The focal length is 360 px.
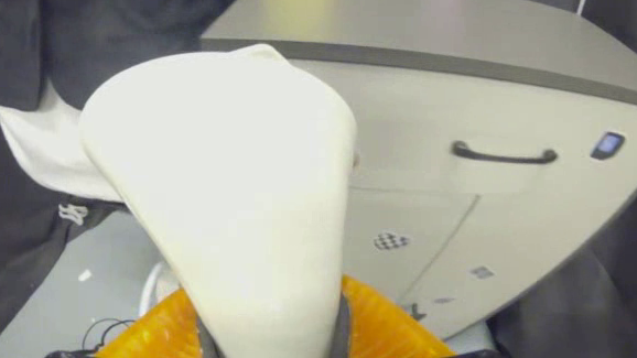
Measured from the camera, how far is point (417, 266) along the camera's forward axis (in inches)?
19.04

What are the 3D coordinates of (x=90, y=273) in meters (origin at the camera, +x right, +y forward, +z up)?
(-0.839, 1.100, -0.448)

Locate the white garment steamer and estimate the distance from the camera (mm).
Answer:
(239,208), 114 mm

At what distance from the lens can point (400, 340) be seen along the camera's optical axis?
0.094m

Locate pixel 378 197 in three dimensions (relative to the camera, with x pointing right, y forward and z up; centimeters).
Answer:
(6.2, 36.1, -2.3)

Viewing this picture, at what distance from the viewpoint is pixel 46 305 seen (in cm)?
94.8

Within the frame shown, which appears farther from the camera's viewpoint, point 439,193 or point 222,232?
point 439,193

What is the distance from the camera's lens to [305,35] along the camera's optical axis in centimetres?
23.9

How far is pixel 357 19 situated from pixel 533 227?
373 millimetres

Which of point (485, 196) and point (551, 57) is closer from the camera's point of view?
point (551, 57)

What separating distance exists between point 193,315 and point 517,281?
2.046 ft

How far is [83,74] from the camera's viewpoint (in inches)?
12.25

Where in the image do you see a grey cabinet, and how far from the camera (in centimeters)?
[504, 142], 29.6 centimeters

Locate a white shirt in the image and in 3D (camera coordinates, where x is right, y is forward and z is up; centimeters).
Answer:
(46,142), at (-36.6, 37.6, 4.4)

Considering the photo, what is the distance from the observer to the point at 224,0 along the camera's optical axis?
1.008 feet

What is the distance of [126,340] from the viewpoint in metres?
0.083

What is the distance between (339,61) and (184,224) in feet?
0.606

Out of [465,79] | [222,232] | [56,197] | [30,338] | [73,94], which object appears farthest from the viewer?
[56,197]

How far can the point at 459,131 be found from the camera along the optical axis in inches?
11.35

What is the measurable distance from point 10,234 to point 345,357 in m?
1.422
